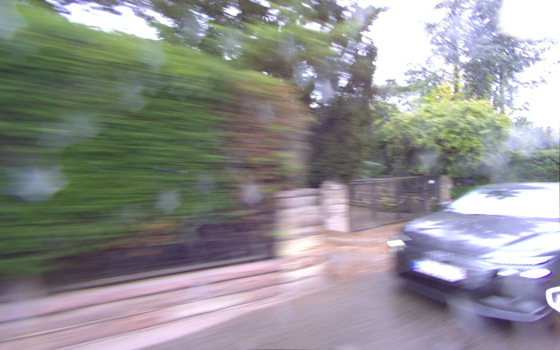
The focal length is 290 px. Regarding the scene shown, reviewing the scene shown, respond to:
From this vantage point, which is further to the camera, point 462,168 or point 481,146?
point 462,168

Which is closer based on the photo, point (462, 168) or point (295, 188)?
point (295, 188)

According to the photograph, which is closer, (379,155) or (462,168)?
(462,168)

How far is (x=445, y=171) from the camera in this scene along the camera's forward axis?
38.1 ft

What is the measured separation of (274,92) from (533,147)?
1330cm

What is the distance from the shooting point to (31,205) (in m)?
2.17

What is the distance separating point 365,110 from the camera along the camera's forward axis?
8.00 metres

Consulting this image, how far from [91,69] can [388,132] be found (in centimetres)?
1144

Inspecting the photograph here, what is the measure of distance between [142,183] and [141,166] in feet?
0.50

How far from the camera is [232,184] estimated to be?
10.4 ft

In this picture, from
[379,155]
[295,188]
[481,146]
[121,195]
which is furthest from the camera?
[379,155]

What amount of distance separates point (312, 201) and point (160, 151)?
211cm

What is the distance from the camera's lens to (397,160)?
40.9 feet

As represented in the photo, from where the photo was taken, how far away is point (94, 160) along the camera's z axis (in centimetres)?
236

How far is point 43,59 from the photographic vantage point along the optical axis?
6.95 ft

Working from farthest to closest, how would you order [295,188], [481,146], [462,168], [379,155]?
[379,155] > [462,168] > [481,146] > [295,188]

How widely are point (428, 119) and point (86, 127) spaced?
1121 centimetres

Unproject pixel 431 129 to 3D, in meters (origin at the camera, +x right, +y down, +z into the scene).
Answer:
(5.58, -1.70, 10.70)

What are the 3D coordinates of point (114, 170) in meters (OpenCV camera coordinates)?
(-1.45, -0.06, 2.49)

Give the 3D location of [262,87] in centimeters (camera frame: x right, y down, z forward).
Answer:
(-22, -101, 334)

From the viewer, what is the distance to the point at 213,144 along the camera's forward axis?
3.00 meters

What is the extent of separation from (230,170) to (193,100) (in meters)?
0.79

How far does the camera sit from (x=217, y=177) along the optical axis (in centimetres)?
306
